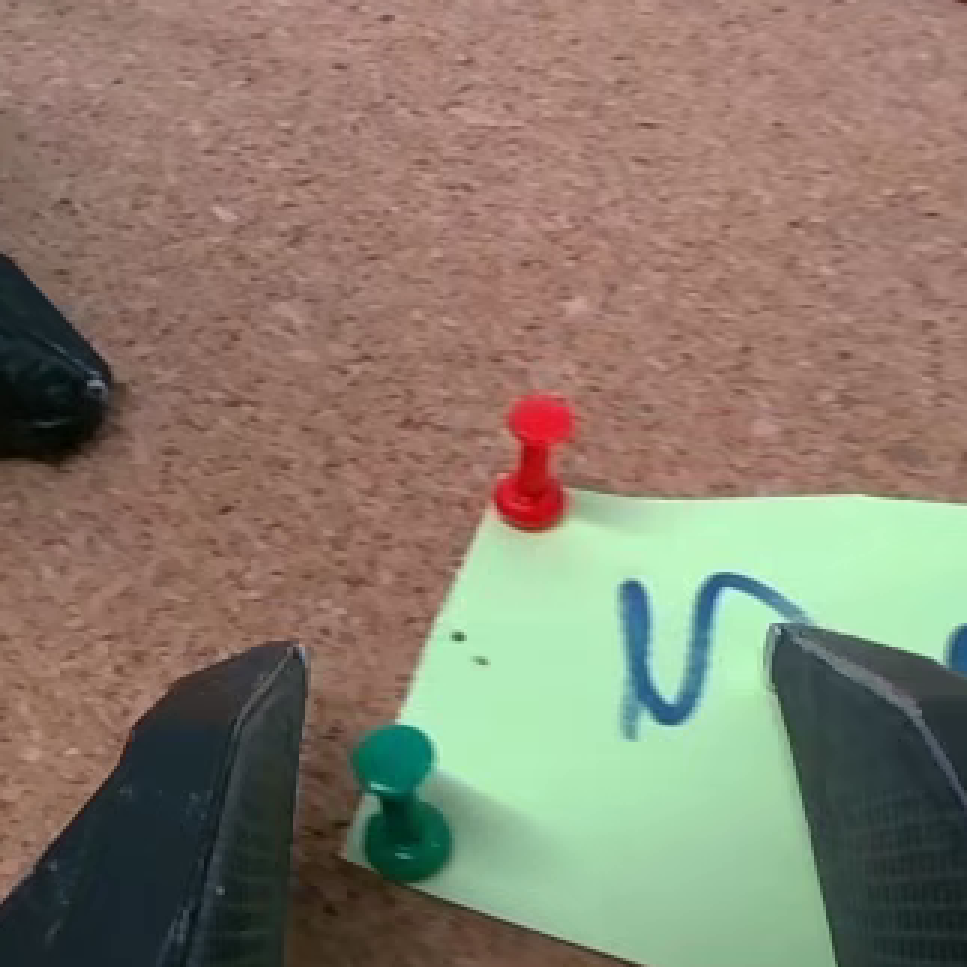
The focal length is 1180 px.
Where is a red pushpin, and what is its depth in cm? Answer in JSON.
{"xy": [525, 498], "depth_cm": 12.4}
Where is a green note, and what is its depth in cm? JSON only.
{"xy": [639, 836], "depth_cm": 10.2}
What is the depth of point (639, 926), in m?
0.097
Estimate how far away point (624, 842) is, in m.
0.102
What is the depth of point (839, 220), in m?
0.154
